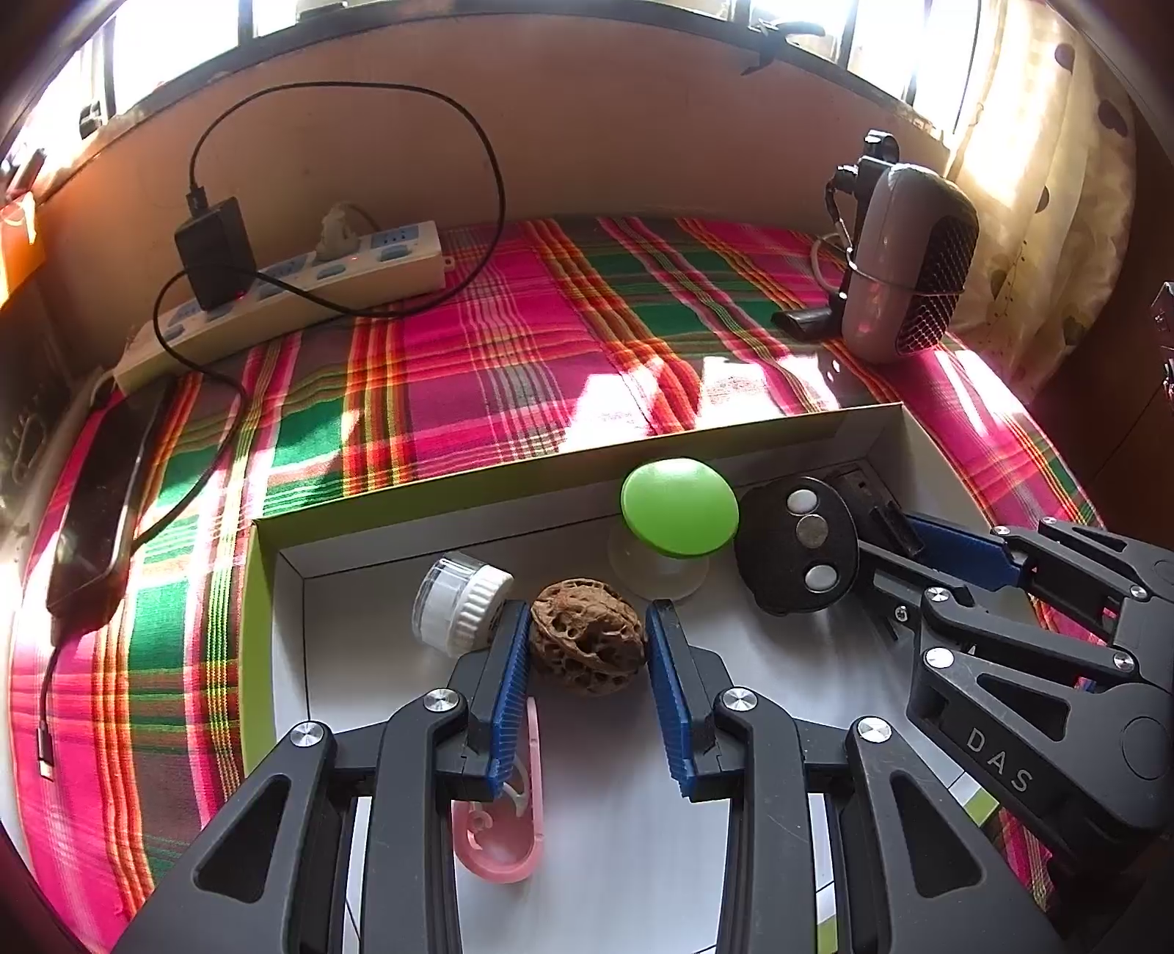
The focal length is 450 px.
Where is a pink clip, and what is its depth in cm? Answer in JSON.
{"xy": [499, 836], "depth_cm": 8.1}
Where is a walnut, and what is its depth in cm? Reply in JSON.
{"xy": [585, 634], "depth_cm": 10.3}
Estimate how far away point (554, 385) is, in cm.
19.2
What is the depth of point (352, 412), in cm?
17.4
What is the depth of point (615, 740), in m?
0.11
